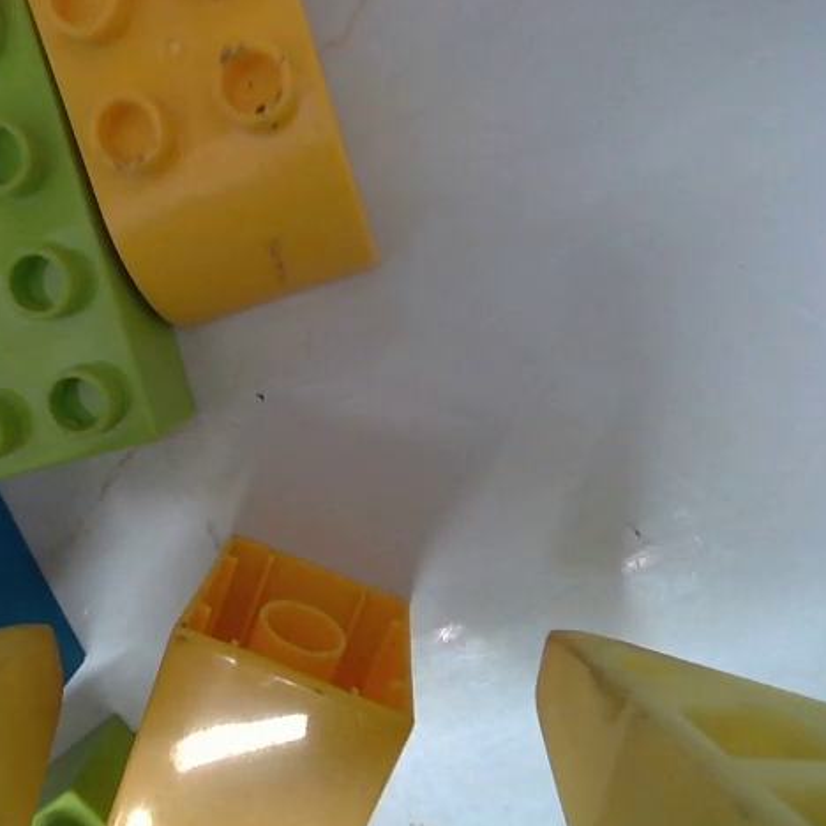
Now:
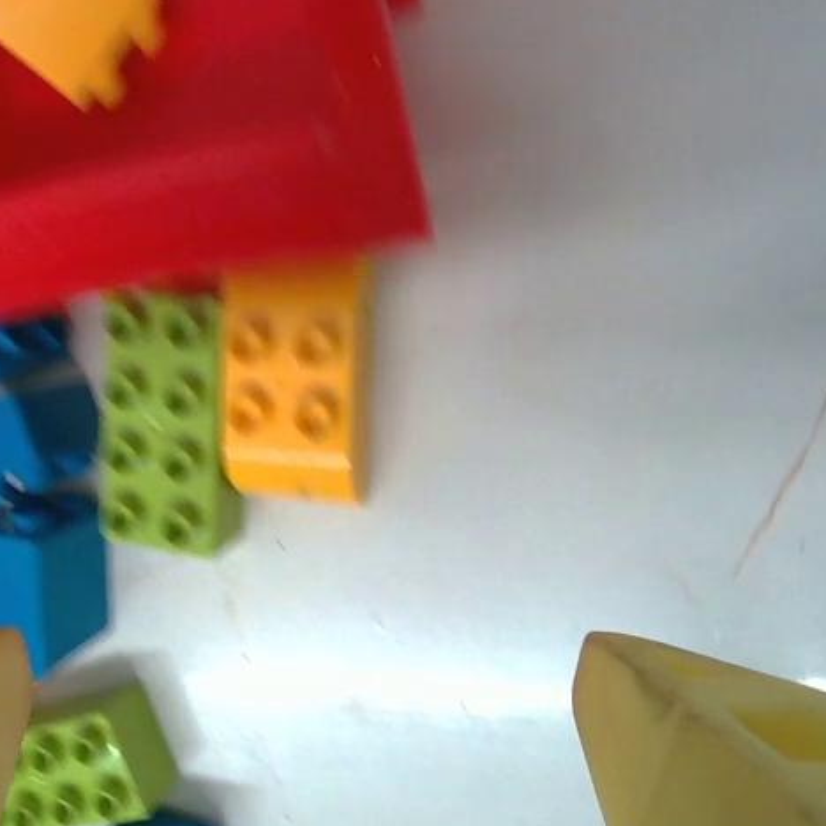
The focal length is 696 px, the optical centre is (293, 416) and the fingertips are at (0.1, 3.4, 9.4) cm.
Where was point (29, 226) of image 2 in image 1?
out of view
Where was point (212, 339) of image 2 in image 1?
[23, 11]
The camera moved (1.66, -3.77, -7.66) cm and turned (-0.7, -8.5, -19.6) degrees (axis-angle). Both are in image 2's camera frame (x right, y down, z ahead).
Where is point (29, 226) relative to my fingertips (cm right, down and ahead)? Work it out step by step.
Same point in image 1: out of view, so can't triangulate
Depth ≈ 13.7 cm
Right of the camera = (x - centre x) · depth / focal length = (29 - 293) · 13.7 / 696 = -5.2 cm
Down from the camera = (y - centre y) · depth / focal length = (226 - 416) · 13.7 / 696 = -3.7 cm
From the fingertips = (right, down, depth) - fingertips = (-5.2, -3.7, 13.7) - (0.1, 3.4, 9.4) = (-5.3, -7.1, 4.3) cm
Would the fingertips close on that exact spot? no
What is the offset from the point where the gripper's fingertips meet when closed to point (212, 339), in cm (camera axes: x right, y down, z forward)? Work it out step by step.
Same point in image 1: (23, 11)
Lens distortion: small
With the camera's turn undone = (23, 11) rotated by (0.7, 8.5, 19.6) degrees = (279, -36)
Parallax in y = -36 - 339 = -375 px
Pixels from centre = -36 - 416 = -452 px
Depth = (focal length · move down - pixels from centre · move ahead) / parallax = (696 · (-3.77) - (-452) · (-7.66)) / (-375) = (-2623.92 - 3462.32) / (-375) = -6086.24 / (-375) = 16.2 cm
Right of the camera = (x - centre x) · depth / focal length = (212 - 293) · 16.2 / 696 = -1.9 cm
Down from the camera = (y - centre y) · depth / focal length = (339 - 416) · 16.2 / 696 = -1.8 cm
From the fingertips = (right, down, depth) - fingertips = (-1.9, -1.8, 16.2) - (0.1, 3.4, 9.4) = (-2.0, -5.2, 6.8) cm
Would the fingertips close on that exact spot? no
